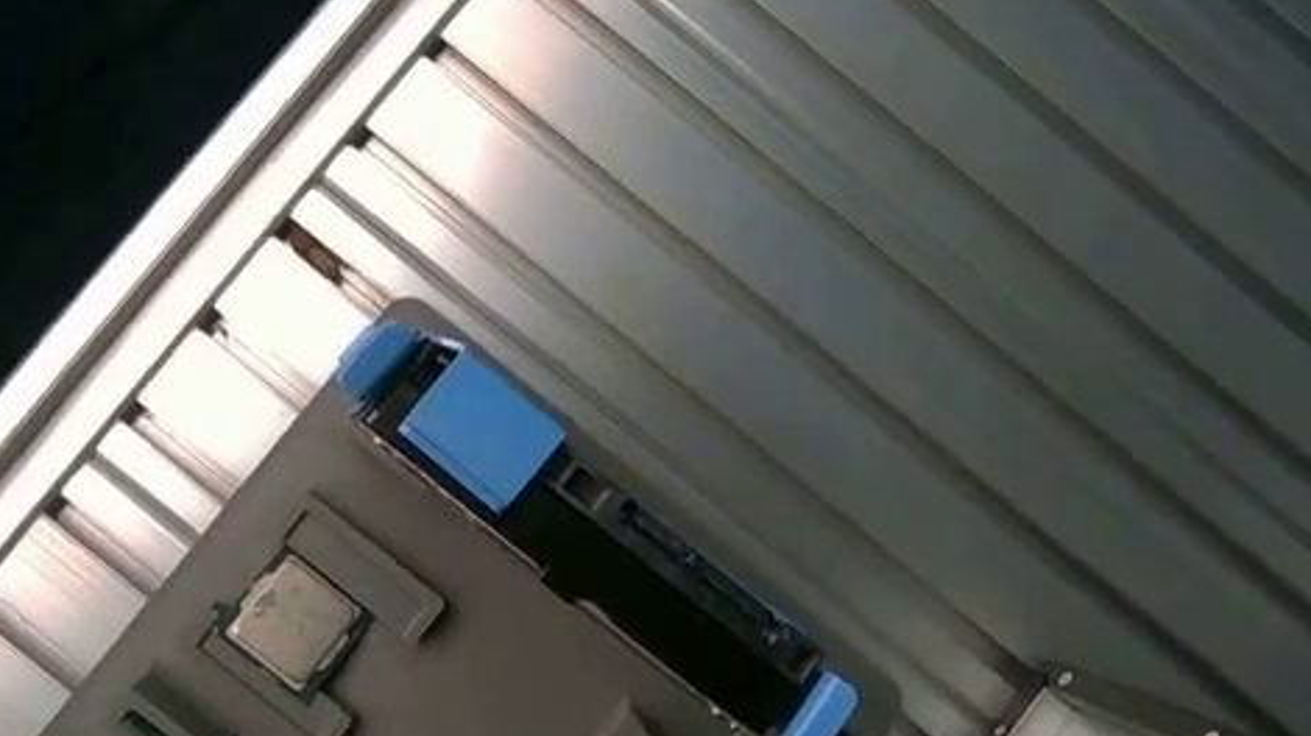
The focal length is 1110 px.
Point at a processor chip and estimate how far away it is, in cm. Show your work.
Pixel: (294, 620)
Endpoints: (251, 588), (337, 659)
Span in the image = √((337 − 251)² + (659 − 588)²) = 112 px
Actual span ≈ 3.5 cm
Depth = focal length × actual span / span in the image = 1110 × 3.5 / 112 = 34.7 cm
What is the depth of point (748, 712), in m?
0.215
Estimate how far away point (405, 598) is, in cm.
35.2
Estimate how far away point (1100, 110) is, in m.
0.382
